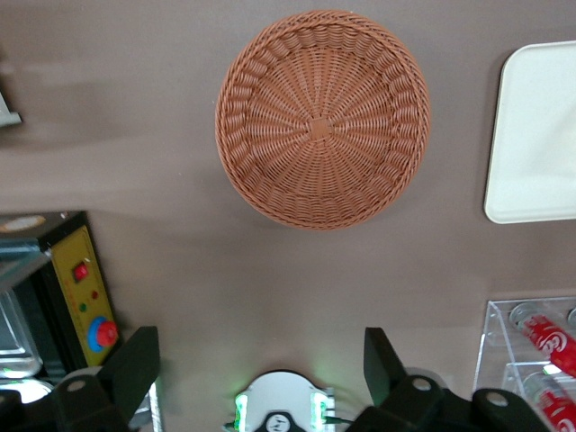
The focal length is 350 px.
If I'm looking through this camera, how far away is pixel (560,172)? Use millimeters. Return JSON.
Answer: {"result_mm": 549}
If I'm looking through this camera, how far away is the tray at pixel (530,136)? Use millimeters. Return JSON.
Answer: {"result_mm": 529}
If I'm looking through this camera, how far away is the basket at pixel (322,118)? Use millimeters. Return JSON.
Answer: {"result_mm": 513}
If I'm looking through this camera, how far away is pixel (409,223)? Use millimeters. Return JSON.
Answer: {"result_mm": 585}
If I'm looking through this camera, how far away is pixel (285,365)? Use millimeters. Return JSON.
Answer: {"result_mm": 701}
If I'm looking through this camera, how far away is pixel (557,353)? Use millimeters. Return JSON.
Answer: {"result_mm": 528}
